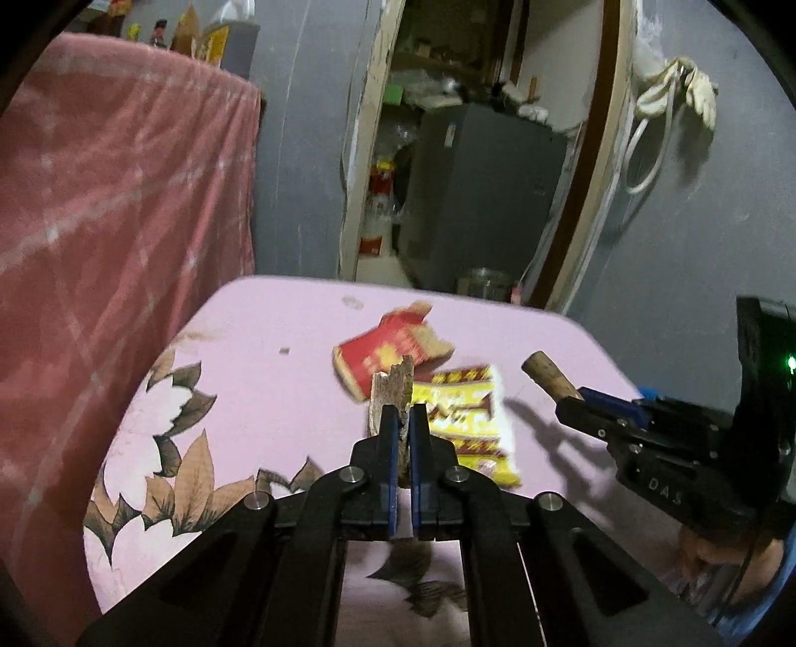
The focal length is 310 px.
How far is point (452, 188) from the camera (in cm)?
100.1
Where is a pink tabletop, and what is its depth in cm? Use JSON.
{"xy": [279, 339], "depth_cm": 23.2}
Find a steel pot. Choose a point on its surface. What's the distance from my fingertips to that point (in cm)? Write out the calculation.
Where the fingertips would meet: pixel (399, 415), depth ≈ 13.1 cm
Steel pot: pixel (485, 283), depth ≈ 102.4 cm
Forward = object depth − fingertip depth = 102.4 − 13.1 = 89.3 cm
Right of the fingertips ≈ 29.5 cm
Down from the fingertips ≈ -21.5 cm
Total distance = √(forward² + right² + down²) = √(89.3² + 29.5² + (-21.5)²) = 96.5 cm
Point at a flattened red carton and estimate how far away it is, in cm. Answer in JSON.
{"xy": [392, 348], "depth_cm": 20.7}
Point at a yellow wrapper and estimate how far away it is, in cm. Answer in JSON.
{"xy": [462, 418], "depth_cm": 17.0}
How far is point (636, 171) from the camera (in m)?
0.623
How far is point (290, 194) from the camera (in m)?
0.596
